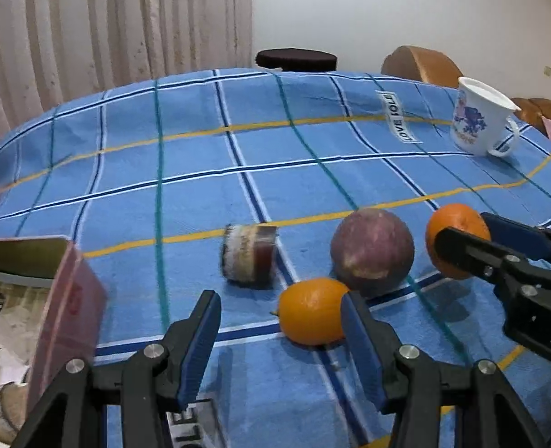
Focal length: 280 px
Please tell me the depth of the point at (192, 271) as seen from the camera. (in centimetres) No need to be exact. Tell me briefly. About 17 cm from the camera.
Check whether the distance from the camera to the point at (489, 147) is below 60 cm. yes
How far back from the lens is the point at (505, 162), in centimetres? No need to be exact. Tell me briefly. 31 cm or so.
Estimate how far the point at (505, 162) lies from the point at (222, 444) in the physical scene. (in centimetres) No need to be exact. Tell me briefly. That's roughly 47 cm.
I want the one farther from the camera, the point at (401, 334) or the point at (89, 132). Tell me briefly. The point at (89, 132), I'd say.
